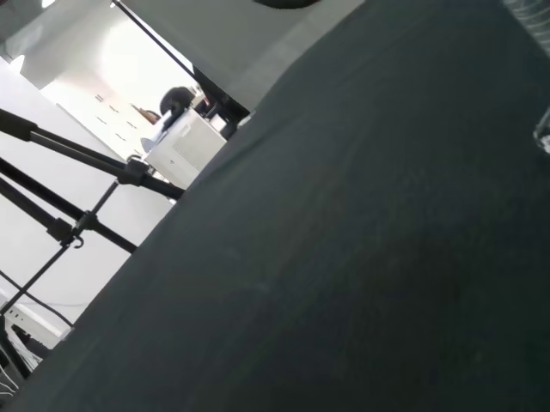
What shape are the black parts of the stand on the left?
Long, thin, straight poles
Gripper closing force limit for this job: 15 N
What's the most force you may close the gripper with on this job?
15 N
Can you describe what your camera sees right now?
A dark, plain surface fills most of my view, and the whole scene looks tilted. On the left are the black poles of a stand in front of a white wall. Beyond them is a bright room with white furniture, and a bit of something shiny and clear shows at the right edge.
Find out if the black cloth near x=361, y=257 is farther than 42 centimetres from the camera
Write 1 for yes and 0 for no.
0
quick q: the point near x=185, y=142 under 100 centimetres from the cam? Write 1 for yes and 0 for no.
0
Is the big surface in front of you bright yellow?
No, it is a dark, nearly black colour.
